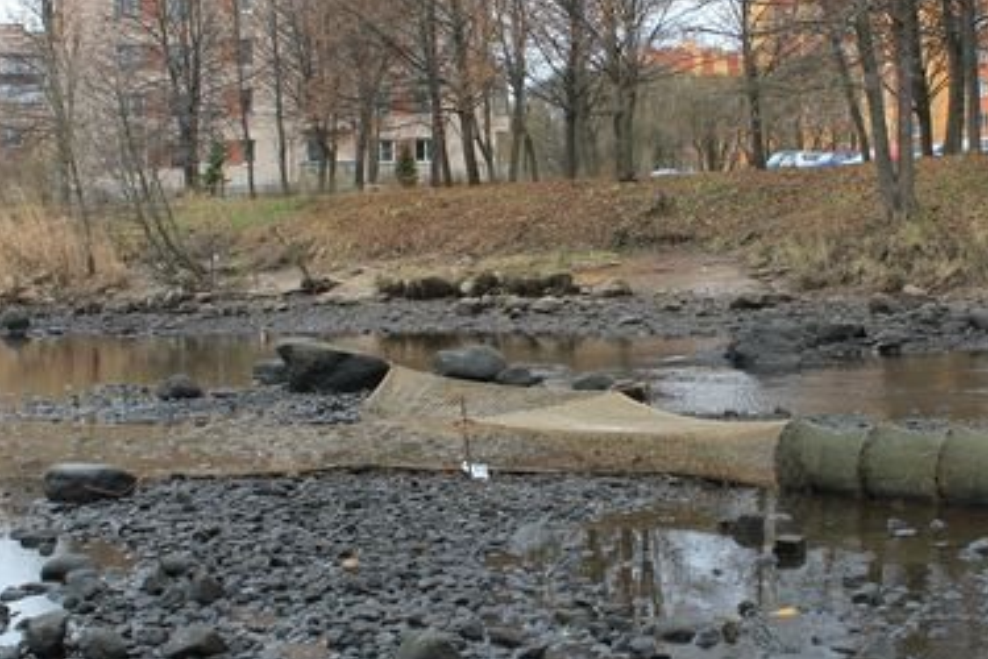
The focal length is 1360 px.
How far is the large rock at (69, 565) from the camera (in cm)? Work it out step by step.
Edge pixels: (40, 580), (86, 555)
True span ≈ 31.2 cm
Span in pixels = √((86 − 40)² + (580 − 555)²) = 52 px
Depth = focal length × true span ÷ span in pixels = 1360 × 31.2 ÷ 52 = 816.0 cm
